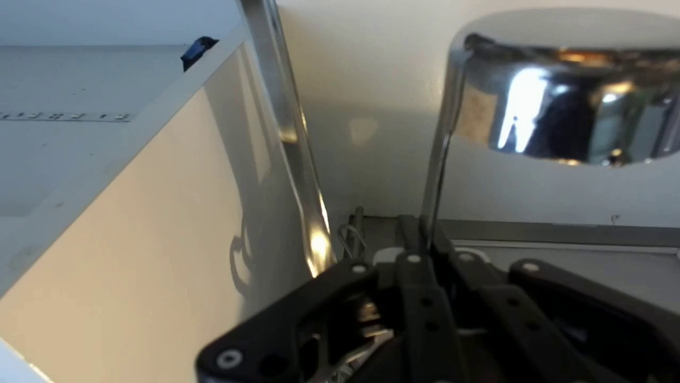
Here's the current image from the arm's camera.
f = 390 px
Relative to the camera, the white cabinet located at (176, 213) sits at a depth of 19.9 cm.
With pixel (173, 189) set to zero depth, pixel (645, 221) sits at 25.5 cm.
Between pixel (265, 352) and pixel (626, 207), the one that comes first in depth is pixel (265, 352).
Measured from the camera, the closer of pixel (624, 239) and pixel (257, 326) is pixel (257, 326).
